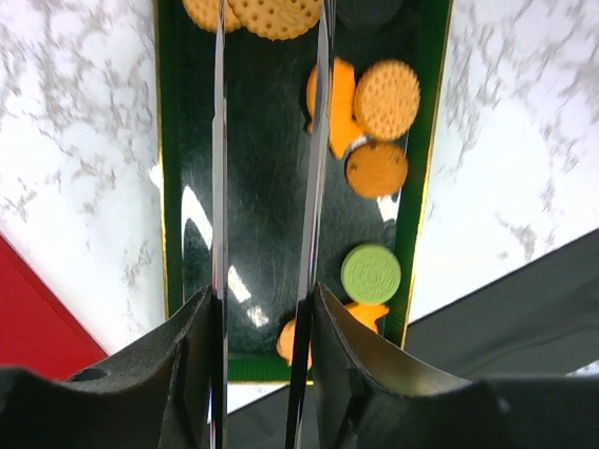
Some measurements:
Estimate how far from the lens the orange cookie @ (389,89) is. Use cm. That's 26.6 cm.
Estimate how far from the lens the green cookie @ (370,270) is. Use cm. That's 30.7 cm.
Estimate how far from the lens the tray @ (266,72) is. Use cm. That's 27.7 cm.
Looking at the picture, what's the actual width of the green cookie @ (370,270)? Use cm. About 4.5 cm.
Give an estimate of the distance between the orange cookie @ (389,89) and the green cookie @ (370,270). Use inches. Estimated: 5.0 in.
